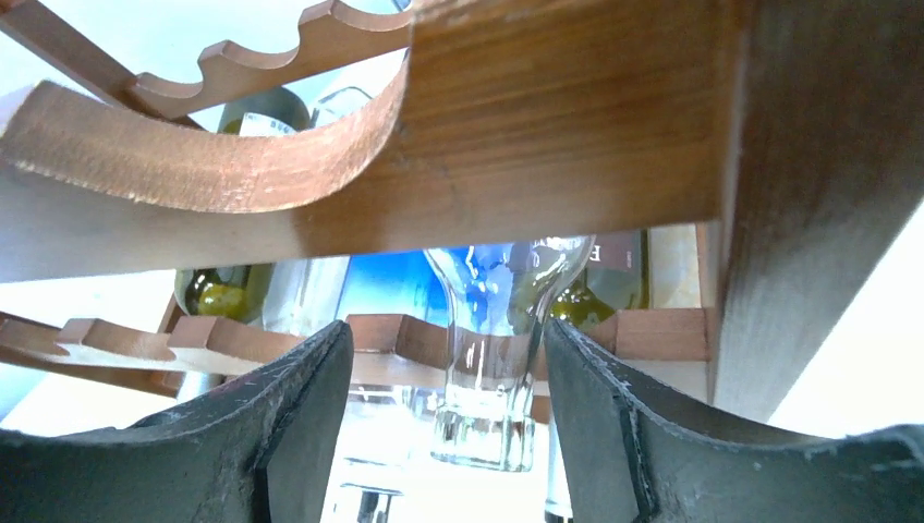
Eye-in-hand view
The scalloped rail at (348,35) is the goal: which vertical direction on screen gets the bottle at (219,291) there? up
Will the fingertips go beyond the scalloped rail at (348,35) if the gripper is pushed forward 0.12 metres? Answer yes or no. no
Determine whether the gripper fingers lie to the left or right of the bottle at (219,291) in image coordinates. right
Is the scalloped rail at (348,35) offset to the left relative to the end effector? Answer yes or no. yes
